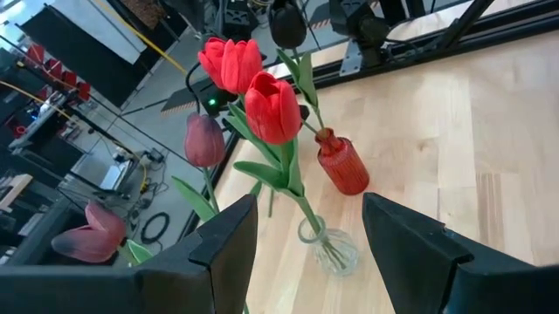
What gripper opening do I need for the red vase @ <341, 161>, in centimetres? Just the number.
5.5

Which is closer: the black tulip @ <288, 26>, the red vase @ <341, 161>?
black tulip

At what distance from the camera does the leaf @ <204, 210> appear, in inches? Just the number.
9.9

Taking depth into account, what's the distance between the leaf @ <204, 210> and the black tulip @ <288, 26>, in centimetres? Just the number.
18.1

